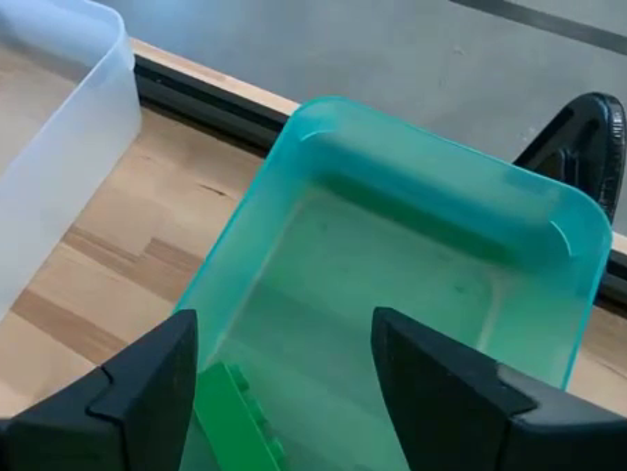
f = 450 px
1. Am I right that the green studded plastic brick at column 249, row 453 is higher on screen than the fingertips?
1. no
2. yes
1
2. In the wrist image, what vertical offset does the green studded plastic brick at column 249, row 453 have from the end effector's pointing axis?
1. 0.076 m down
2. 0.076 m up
1
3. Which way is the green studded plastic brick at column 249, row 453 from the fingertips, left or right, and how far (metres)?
0.010 m left.
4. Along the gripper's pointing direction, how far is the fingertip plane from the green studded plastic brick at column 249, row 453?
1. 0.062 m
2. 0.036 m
2
